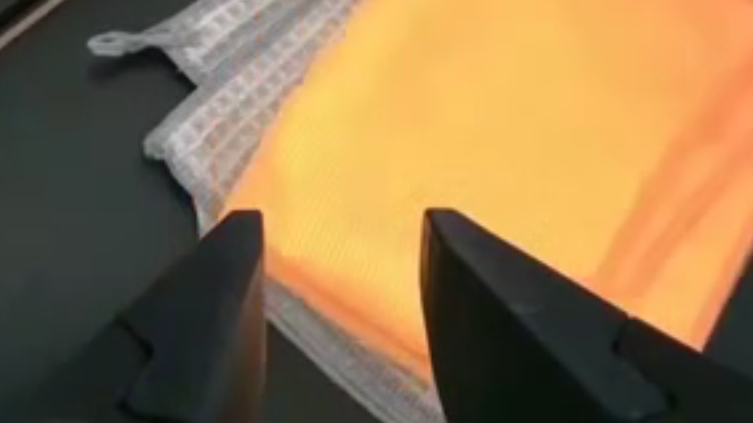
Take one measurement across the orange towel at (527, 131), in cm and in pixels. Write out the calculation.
Physical size: about 16.5 cm
Edge pixels: (351, 19), (741, 268)
Apparent size = sqrt((741 - 351)^2 + (268 - 19)^2) = 463 px
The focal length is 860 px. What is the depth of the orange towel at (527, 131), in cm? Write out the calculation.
Depth = focal length * physical size / apparent size = 860 * 16.5 / 463 = 30.6 cm
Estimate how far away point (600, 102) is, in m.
0.314
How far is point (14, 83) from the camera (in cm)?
29.9
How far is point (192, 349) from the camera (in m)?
0.069
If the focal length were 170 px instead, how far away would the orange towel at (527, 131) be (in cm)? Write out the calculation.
Depth = focal length * physical size / apparent size = 170 * 16.5 / 463 = 6.1 cm
